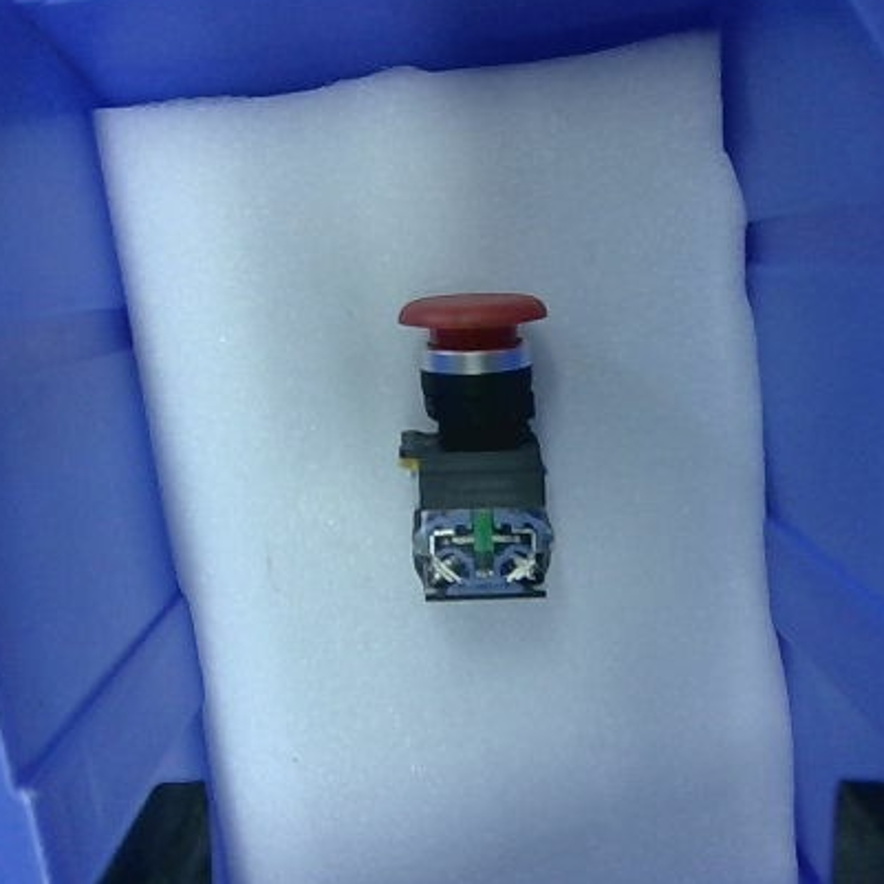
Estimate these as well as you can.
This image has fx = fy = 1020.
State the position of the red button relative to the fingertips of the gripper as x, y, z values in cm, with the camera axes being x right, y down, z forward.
(-1.0, -8.5, 8.9)
